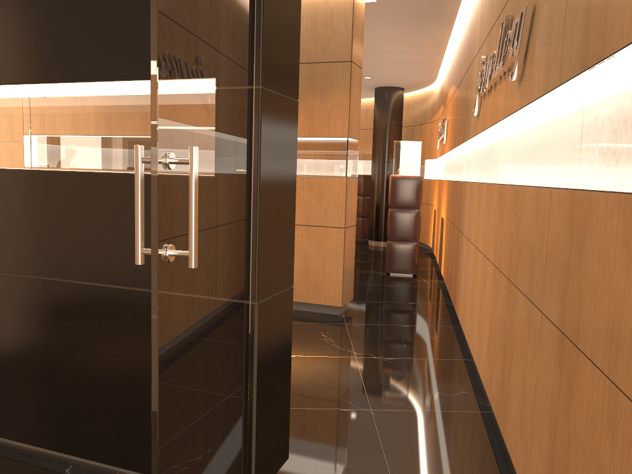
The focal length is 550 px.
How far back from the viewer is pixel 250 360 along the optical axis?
231 centimetres

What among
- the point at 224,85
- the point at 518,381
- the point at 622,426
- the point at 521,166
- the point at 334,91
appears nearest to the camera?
the point at 622,426

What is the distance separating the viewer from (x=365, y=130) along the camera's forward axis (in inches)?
522

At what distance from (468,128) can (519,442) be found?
3528 mm

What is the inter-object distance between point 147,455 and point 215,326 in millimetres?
1090

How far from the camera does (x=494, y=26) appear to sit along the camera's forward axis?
396 centimetres

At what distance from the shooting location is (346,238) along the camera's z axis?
5682mm

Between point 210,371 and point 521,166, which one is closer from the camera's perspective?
point 210,371

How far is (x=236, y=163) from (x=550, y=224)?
50.0 inches

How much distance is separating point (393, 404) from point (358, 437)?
21.0 inches

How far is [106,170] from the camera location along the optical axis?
2.47 meters

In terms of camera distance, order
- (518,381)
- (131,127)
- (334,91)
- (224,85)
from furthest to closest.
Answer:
(334,91), (518,381), (131,127), (224,85)

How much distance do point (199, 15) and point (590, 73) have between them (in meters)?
1.27

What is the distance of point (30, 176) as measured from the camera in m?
2.62

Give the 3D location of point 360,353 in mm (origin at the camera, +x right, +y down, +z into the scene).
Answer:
(374, 972, 4571)

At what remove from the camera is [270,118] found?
2271 millimetres

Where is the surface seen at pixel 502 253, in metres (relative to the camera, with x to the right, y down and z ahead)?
(1.10, 0.10, 3.23)

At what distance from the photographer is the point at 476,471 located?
9.12 feet

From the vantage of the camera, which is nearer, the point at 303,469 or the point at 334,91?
the point at 303,469

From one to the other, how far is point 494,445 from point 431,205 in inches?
324

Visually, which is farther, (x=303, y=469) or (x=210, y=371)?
(x=303, y=469)

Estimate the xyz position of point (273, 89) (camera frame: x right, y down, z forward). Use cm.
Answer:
(-18, -61, 227)

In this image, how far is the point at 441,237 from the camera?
8.28 meters
